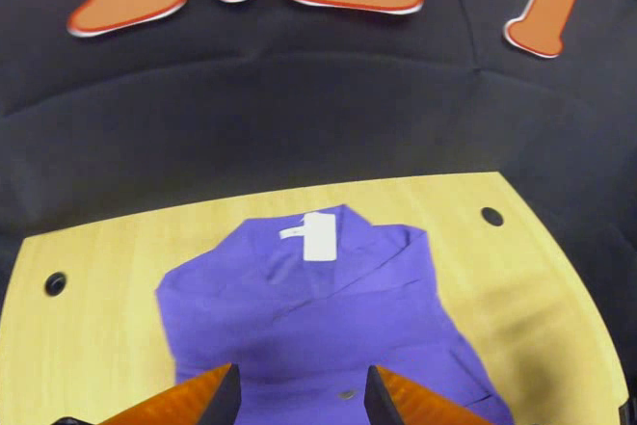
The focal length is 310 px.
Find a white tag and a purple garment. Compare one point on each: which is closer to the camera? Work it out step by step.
White tag: at (318, 229), depth ≈ 51.5 cm
Purple garment: at (271, 311), depth ≈ 42.5 cm
Comparison: 42.5 < 51.5
Closer to the camera: purple garment
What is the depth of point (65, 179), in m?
0.379
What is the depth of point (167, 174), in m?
0.454
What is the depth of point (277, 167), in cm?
50.3
